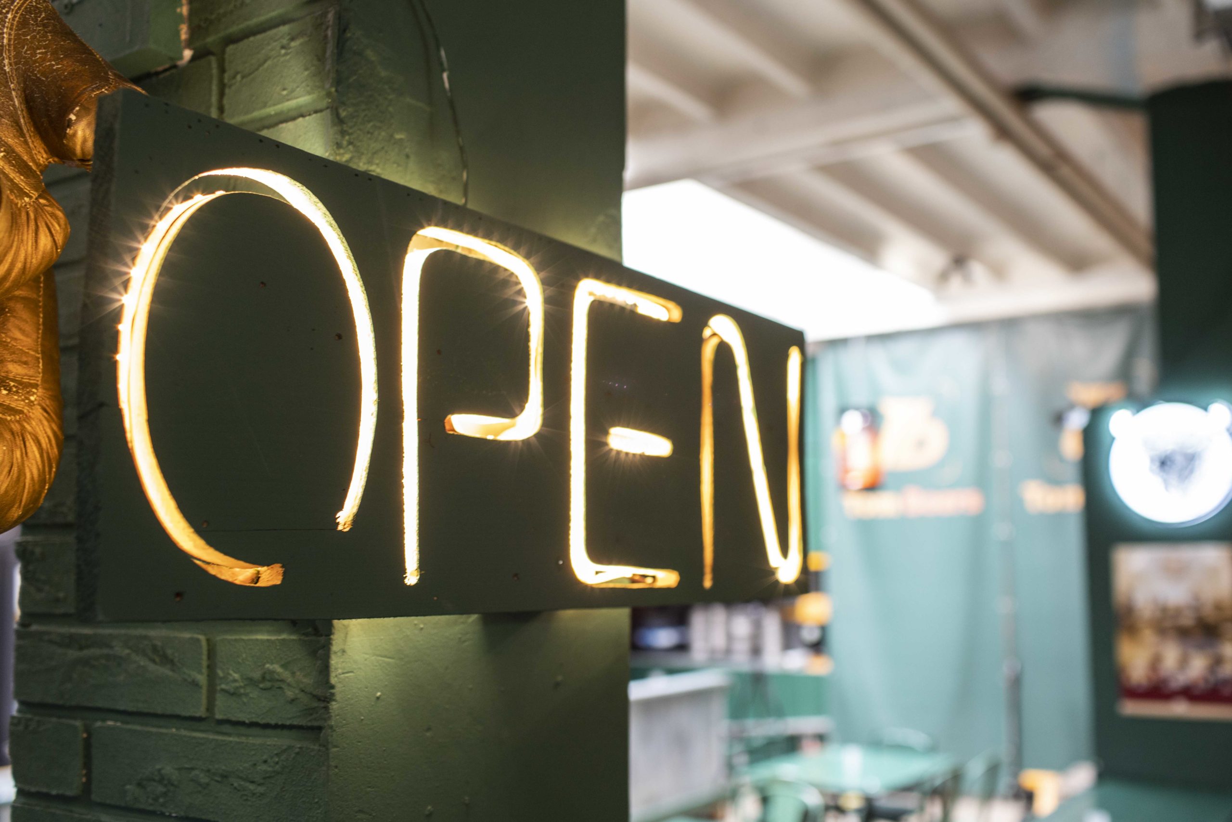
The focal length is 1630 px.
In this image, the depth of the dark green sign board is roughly 108.1 centimeters.
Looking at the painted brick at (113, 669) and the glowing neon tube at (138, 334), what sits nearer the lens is the glowing neon tube.
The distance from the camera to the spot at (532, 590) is 113.3 centimeters.
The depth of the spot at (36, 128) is 108.5 centimeters.
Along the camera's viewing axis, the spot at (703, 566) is 123.8 centimeters out.
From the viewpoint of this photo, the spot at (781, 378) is 131.3 centimeters away.
